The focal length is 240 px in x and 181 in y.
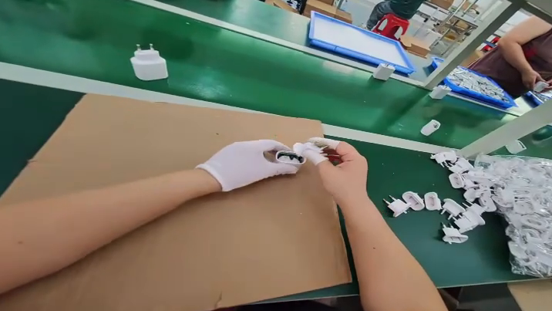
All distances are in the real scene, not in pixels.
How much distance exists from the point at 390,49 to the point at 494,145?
719 mm

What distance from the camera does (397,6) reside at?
7.765 ft

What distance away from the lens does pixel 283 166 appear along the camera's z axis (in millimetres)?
390

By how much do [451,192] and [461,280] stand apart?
21.3 cm

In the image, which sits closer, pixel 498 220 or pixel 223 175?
pixel 223 175

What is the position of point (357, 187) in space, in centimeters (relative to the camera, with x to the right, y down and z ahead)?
(11.1, 5.9, 31.9)

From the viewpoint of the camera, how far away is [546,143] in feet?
4.042

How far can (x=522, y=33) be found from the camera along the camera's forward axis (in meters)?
0.802

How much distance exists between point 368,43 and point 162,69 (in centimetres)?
81.0

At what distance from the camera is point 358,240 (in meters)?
0.310

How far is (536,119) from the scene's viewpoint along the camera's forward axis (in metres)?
0.370

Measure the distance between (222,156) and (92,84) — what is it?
0.996 ft

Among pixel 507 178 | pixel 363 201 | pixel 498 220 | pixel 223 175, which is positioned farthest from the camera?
pixel 507 178

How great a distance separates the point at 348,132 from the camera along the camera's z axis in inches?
19.54

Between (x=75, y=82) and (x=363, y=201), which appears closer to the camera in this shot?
(x=363, y=201)

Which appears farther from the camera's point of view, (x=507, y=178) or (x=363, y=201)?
(x=507, y=178)

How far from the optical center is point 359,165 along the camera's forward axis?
1.076ft

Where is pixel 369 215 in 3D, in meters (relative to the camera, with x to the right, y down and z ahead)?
(0.120, 0.106, 0.302)

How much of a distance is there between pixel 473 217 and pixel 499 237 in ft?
0.275

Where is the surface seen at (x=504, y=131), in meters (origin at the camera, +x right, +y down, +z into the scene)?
(0.544, -0.072, 0.448)

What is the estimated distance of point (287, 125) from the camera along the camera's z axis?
19.02 inches

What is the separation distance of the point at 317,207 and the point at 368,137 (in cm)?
23.5

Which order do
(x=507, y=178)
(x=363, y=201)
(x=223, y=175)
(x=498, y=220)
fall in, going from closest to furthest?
(x=363, y=201) < (x=223, y=175) < (x=498, y=220) < (x=507, y=178)
